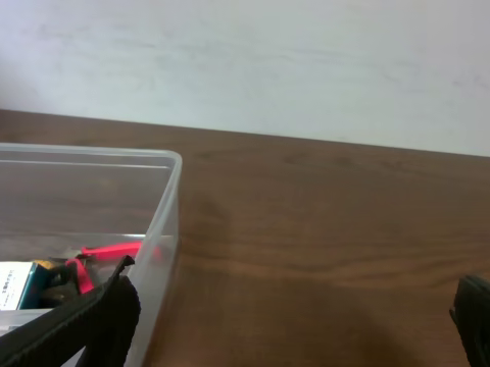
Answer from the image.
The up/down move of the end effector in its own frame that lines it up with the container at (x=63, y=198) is 82 millimetres down.
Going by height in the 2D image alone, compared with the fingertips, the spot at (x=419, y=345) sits lower.
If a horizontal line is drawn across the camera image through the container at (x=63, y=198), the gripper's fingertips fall below it.
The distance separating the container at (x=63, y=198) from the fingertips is 334 millimetres.
